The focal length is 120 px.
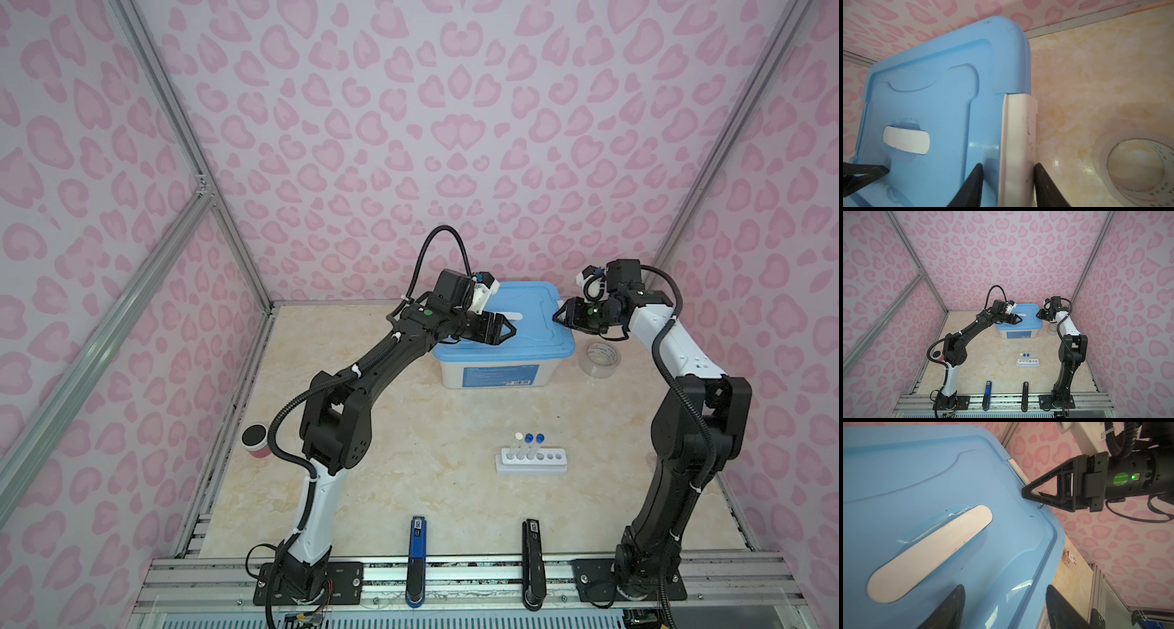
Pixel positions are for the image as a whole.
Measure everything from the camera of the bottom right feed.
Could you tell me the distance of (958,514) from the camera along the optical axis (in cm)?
12.2

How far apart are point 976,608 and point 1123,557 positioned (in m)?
0.692

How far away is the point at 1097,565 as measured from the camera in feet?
1.955

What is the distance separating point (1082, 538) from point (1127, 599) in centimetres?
37.3

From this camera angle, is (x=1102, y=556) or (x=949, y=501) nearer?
(x=949, y=501)

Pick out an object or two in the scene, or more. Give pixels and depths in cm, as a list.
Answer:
- white handle [929, 554]: 9.4 cm

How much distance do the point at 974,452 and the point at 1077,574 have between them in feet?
1.840

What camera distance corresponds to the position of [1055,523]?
0.200 metres

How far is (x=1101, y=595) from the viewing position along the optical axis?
1.698 ft

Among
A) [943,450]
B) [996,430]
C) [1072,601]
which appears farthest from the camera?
[996,430]

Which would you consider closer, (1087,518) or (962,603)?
(962,603)

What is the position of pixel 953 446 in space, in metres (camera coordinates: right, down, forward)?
(-0.066, -0.096, 0.150)

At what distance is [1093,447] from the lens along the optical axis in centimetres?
15.0

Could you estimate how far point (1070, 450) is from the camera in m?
0.443

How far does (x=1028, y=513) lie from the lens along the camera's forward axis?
7.13 inches

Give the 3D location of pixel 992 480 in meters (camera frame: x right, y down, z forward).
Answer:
(-0.017, -0.060, 0.165)

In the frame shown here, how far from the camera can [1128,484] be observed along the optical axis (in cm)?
14.7

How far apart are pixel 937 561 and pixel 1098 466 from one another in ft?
0.621
